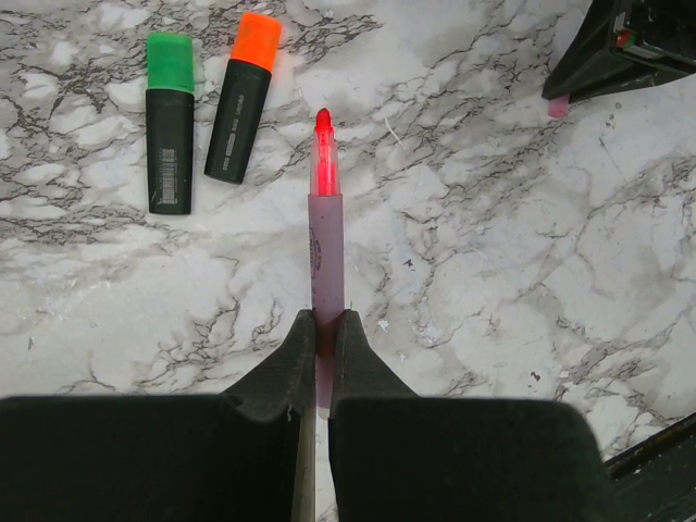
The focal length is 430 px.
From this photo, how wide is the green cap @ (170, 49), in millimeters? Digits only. 25
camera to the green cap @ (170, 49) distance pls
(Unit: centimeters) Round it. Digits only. 25
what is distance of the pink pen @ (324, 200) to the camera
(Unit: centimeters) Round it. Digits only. 13
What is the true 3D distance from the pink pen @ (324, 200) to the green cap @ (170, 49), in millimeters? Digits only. 193
